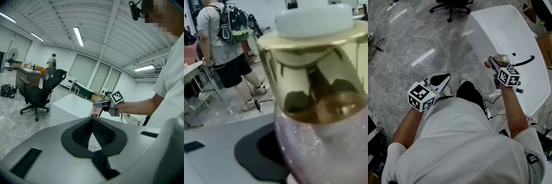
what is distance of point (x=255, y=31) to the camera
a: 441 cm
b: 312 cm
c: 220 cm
b

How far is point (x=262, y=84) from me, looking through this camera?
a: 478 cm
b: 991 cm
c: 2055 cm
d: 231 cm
d

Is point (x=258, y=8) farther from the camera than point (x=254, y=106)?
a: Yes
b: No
a

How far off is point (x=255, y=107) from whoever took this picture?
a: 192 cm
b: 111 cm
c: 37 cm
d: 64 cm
a

